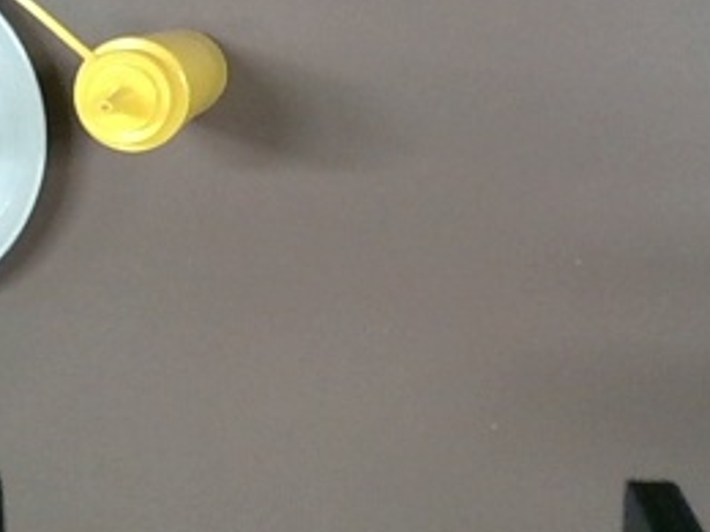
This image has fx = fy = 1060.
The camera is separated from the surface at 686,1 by 558 millimetres.
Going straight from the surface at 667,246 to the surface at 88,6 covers 345 millimetres.
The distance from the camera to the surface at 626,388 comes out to 608 millimetres.
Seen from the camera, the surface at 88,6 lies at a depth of 563 millimetres.
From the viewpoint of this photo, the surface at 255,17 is 562 millimetres away.
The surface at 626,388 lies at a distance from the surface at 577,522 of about 83 millimetres.
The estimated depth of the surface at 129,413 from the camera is 616 millimetres.
